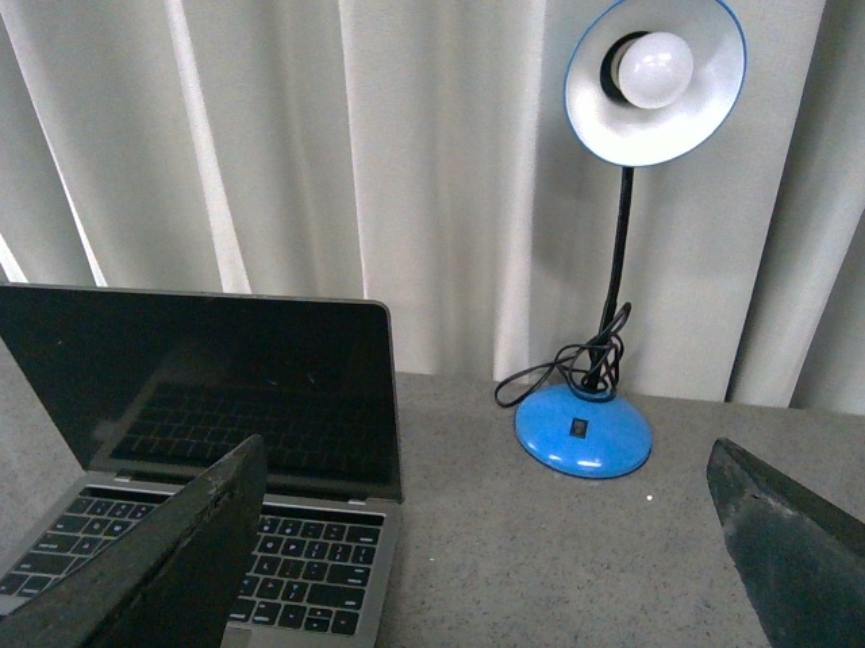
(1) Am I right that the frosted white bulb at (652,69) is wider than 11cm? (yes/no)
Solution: no
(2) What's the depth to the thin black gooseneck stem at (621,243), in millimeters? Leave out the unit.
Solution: 499
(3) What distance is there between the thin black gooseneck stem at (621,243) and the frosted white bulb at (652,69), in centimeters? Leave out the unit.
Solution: 17.0
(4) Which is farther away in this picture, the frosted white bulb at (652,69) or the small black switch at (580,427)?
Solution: small black switch
